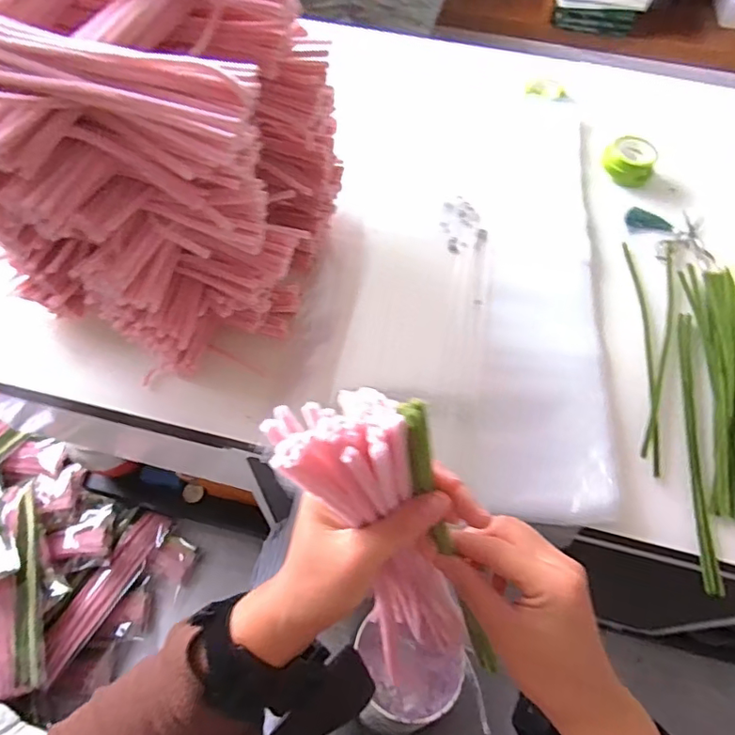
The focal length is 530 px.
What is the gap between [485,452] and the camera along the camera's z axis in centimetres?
51.2

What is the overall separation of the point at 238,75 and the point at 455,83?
22.14 inches

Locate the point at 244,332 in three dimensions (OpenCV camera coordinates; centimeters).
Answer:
(-12.7, -3.6, 55.0)

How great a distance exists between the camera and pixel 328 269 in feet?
2.002

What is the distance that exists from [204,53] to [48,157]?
15.7 cm

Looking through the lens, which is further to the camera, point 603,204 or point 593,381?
point 603,204

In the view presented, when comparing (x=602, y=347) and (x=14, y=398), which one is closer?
(x=602, y=347)

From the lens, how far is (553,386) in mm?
542

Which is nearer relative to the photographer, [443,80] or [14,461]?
[443,80]

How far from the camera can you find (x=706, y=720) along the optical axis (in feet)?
2.962

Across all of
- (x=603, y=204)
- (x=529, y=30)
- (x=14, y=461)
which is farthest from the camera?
(x=529, y=30)

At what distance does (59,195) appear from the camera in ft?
1.245

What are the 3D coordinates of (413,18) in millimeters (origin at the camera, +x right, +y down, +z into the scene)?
(141, -1082, 1648)

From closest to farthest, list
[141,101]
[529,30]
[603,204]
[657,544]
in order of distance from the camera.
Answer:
1. [141,101]
2. [657,544]
3. [603,204]
4. [529,30]

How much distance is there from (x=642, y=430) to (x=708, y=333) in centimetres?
16.1

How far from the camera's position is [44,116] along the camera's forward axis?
360mm

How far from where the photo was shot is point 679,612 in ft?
2.967

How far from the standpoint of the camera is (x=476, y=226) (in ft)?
2.120

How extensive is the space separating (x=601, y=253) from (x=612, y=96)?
328 millimetres

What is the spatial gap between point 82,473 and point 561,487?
32.40 inches

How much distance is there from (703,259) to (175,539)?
93.2 centimetres

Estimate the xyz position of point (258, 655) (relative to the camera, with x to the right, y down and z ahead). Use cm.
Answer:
(-5.9, 15.5, 28.7)

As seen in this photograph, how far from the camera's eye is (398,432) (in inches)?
8.55
